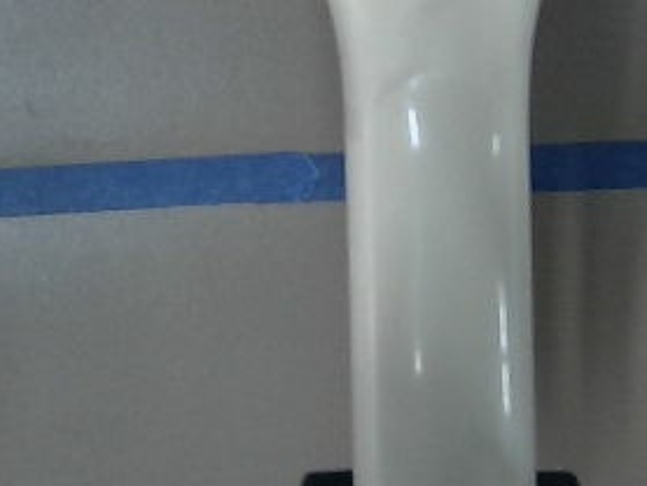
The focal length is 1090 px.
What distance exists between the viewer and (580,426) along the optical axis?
231 mm

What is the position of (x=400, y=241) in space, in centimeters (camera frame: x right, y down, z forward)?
(1.0, 0.0, 13.9)

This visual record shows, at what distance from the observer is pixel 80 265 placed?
210mm

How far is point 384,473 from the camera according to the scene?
0.143 m

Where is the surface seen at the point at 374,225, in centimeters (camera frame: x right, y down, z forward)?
(0.7, -0.2, 14.1)

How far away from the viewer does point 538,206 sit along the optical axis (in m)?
0.208

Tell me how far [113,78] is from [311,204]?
4.3cm

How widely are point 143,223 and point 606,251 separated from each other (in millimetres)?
90

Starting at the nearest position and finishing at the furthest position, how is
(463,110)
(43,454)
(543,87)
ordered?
1. (463,110)
2. (543,87)
3. (43,454)

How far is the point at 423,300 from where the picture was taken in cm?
13.9

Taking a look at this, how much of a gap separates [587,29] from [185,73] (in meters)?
0.073

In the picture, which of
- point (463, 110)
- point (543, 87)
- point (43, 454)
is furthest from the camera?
point (43, 454)

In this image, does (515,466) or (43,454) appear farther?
(43,454)

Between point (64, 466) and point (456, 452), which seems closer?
point (456, 452)

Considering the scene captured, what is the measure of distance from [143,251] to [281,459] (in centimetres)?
5.5

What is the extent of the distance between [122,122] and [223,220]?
0.027 metres

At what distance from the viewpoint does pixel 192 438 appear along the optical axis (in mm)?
228

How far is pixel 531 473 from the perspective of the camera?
14.6 centimetres

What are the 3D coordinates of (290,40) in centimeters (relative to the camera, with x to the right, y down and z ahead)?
(-0.6, -3.6, 19.1)

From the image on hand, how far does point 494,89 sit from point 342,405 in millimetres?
105

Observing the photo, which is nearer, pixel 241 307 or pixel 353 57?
pixel 353 57

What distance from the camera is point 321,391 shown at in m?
0.224

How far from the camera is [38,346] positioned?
21.8 centimetres
